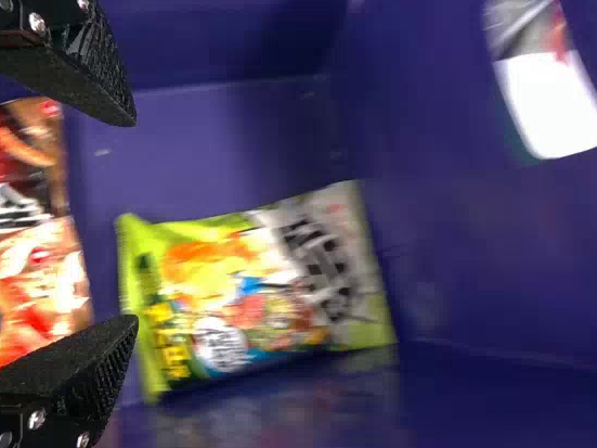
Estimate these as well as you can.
Q1. Let me know the depth of the spot at x=173, y=299.
A1. About 0.354 m.

Q2. How much distance separates the camera from the spot at x=344, y=238?
A2. About 0.405 m.

Q3. The spot at x=3, y=96 vs the spot at x=556, y=166: how much deeper into the scene is the first?
A3. About 0.152 m.

Q4. Camera distance of the spot at x=375, y=80?
A4. About 0.377 m.

Q5. What's the as-the-crow-flies distance from the spot at x=128, y=146 to the spot at x=344, y=238?
A5. About 0.230 m.

Q6. What's the camera depth reading for the spot at x=128, y=146?
A6. About 0.421 m.

Q7. How far do you reckon the spot at x=173, y=299 is from the spot at x=3, y=96?
A7. About 0.242 m.

